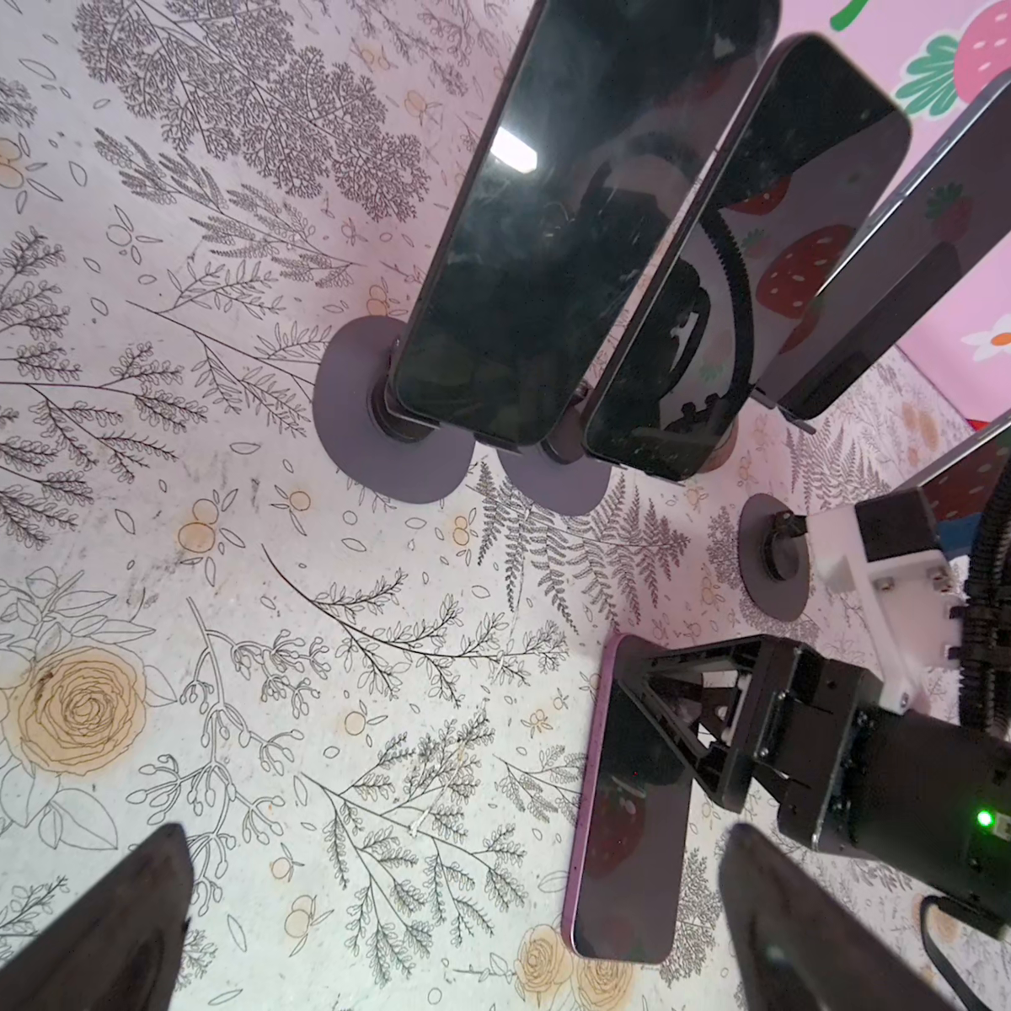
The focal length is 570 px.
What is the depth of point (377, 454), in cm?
25.9
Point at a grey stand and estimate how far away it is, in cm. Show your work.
Location: (772, 556)
Edge pixels: (773, 497), (773, 617)
Size in pixels = 617 - 497 = 120 px
Real size ≈ 8.2 cm
Distance = focal length * real size / size in pixels = 570 * 8.2 / 120 = 39.0 cm
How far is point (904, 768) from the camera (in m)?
0.208
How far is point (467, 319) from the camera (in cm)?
18.8
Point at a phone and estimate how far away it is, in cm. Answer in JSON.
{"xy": [631, 78], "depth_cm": 16.0}
